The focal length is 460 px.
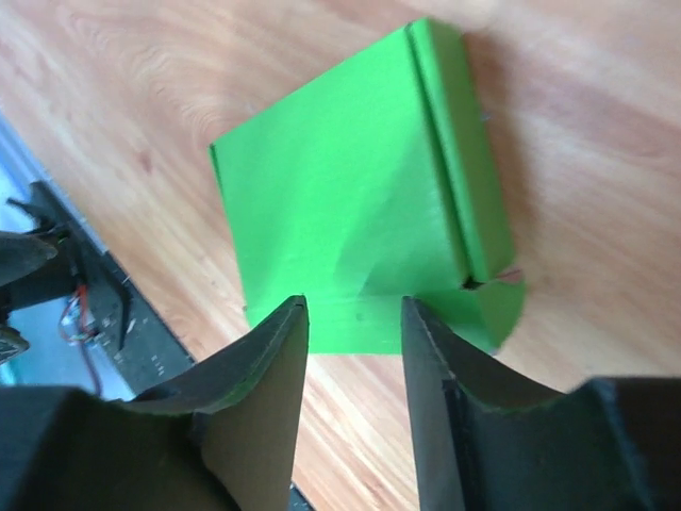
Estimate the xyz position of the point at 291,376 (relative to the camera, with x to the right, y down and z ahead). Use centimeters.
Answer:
(-1.2, 2.9, 11.1)

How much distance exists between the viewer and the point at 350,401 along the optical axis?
0.234 meters

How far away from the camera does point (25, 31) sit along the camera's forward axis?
41.2 centimetres

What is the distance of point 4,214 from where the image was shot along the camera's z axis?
1.987ft

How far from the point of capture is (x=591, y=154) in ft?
0.431

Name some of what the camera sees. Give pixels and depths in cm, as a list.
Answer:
- box (346, 202): 16.1 cm

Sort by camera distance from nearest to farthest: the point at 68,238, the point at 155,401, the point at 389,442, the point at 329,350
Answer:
the point at 155,401 < the point at 329,350 < the point at 389,442 < the point at 68,238

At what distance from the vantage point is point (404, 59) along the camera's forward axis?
0.135 m

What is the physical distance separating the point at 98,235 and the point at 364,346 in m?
0.334

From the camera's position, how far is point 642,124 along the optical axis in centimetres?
12.1

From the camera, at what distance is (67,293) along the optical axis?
0.429 m

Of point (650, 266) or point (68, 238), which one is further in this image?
point (68, 238)

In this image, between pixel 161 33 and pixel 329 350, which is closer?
pixel 329 350

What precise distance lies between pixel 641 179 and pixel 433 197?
0.058 metres

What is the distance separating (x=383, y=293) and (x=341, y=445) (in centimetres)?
13.0

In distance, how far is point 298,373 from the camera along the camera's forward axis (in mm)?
120

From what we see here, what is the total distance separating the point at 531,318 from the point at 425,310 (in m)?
0.052

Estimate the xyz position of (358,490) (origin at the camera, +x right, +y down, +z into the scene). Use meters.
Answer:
(0.010, 0.127, 0.247)
